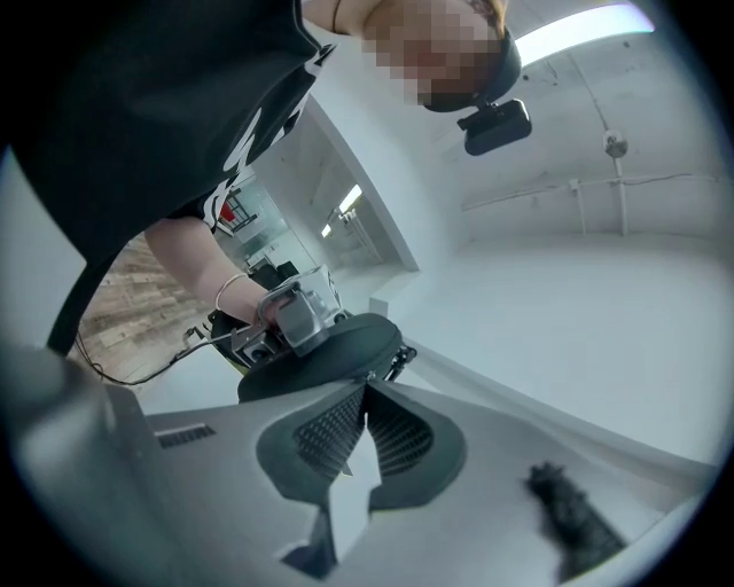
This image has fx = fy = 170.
<question>What's the camera's distance to the spot at (303,234)?
1: 31.1ft 2: 18.7ft 3: 11.3ft</question>
<answer>2</answer>
<question>How much more remote from the camera is the spot at (392,177) than the case at (326,355)?
1: 2.6ft 2: 1.4ft 3: 5.0ft 4: 9.6ft</question>
<answer>3</answer>
<question>Can you tell me whether the spot at (234,219) or the spot at (397,175) is closer to the camera?
1: the spot at (234,219) 2: the spot at (397,175)</question>
<answer>2</answer>
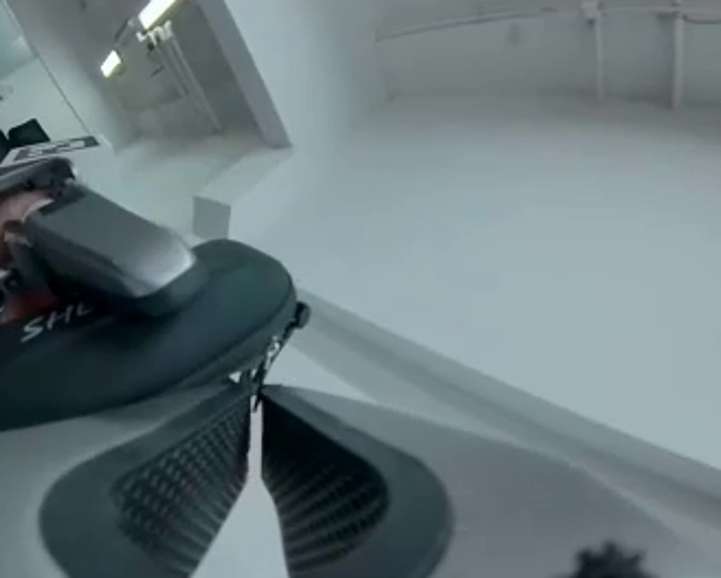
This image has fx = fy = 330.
<question>What's the camera's distance to the case at (100,348)?
1: 1.3ft 2: 0.6ft 3: 0.1ft 4: 0.3ft</question>
<answer>4</answer>
<question>How much more remote from the camera is the spot at (311,174) than the spot at (328,231)?
1: 1.1ft 2: 2.0ft</question>
<answer>1</answer>
<question>Can you tell me whether the spot at (82,308) or the spot at (429,58) is closer to the camera?
1: the spot at (82,308) 2: the spot at (429,58)</question>
<answer>1</answer>
